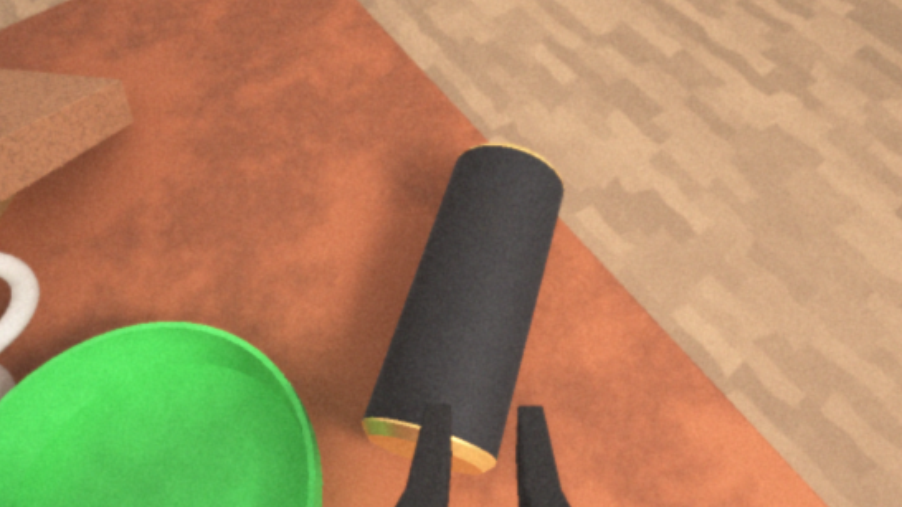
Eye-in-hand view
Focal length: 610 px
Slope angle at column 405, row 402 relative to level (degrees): 17 deg
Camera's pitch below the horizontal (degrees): 61 deg
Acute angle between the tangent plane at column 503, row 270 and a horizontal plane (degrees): 28 deg
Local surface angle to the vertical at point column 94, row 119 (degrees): 0 deg
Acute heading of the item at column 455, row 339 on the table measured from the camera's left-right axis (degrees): 73 deg
